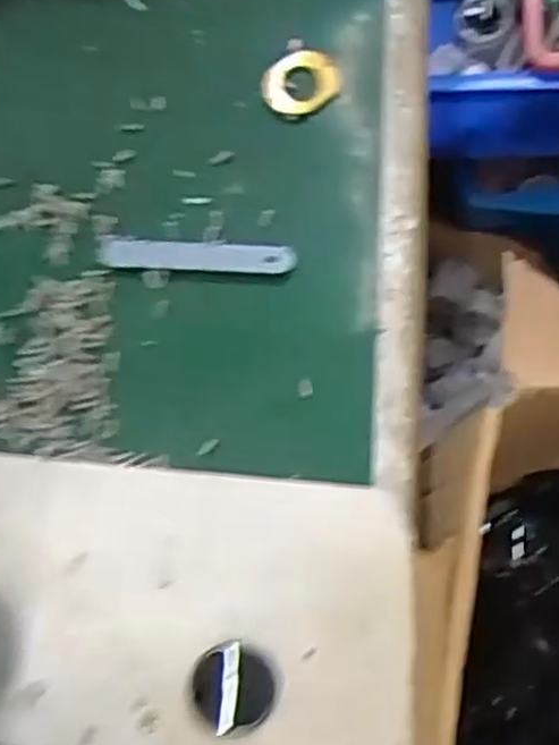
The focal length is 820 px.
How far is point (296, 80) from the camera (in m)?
0.436
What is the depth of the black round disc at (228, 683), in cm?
35.5
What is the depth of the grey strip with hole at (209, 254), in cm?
41.4
